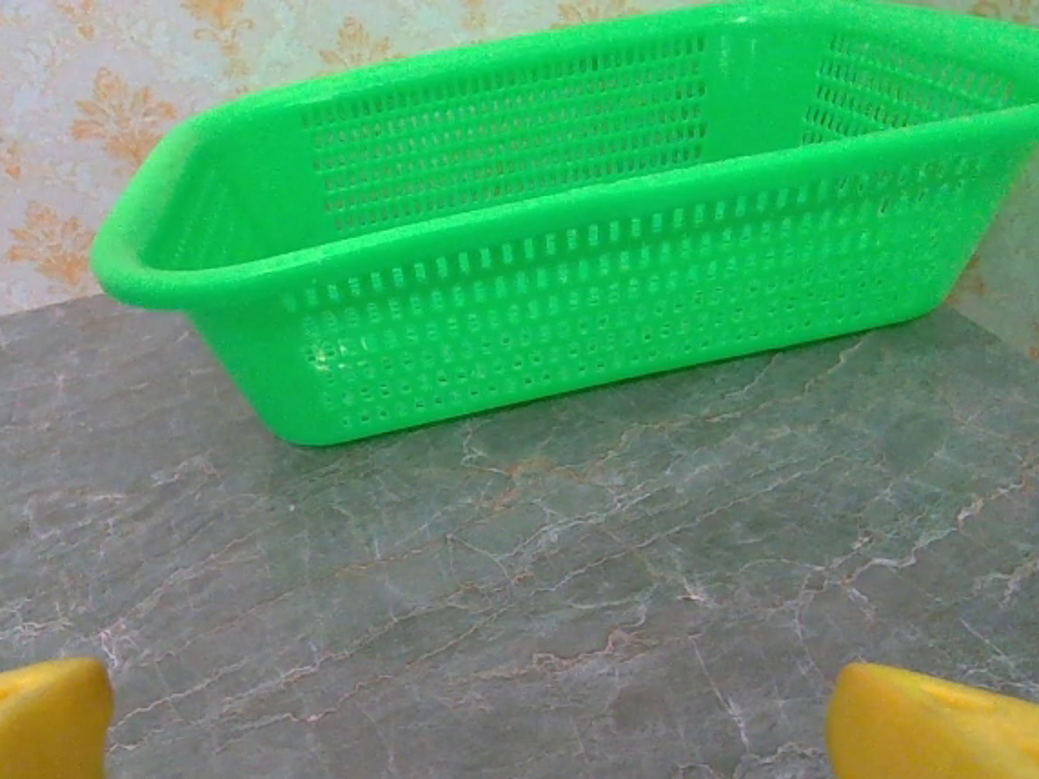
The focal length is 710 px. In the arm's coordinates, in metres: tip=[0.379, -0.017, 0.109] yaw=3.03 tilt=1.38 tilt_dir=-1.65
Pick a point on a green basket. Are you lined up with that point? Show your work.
Green basket: at (591, 236)
Spot straight below the gripper: below the picture
Error right in the picture ≈ 0.037 m
Error up in the picture ≈ 0.164 m
Picture right, in the arm's axes = (cos(yaw), sin(yaw)) = (cos(3.03), sin(3.03)) = (-0.994, 0.111)
Picture up, in the arm's axes = (-sin(yaw), cos(yaw)) = (-0.111, -0.994)
Move = error right × picture right + error up × picture up = 0.037 × (-0.994, 0.111) + 0.164 × (-0.111, -0.994) = (-0.055, -0.159) m
New position = tip + move = (0.379, -0.017) + (-0.055, -0.159) = (0.324, -0.176) m
Distance to move = √((-0.055)² + (-0.159)²) = 0.168 m
Lined up (within 0.02 m)? 0.168 ≥ 0.02, so no
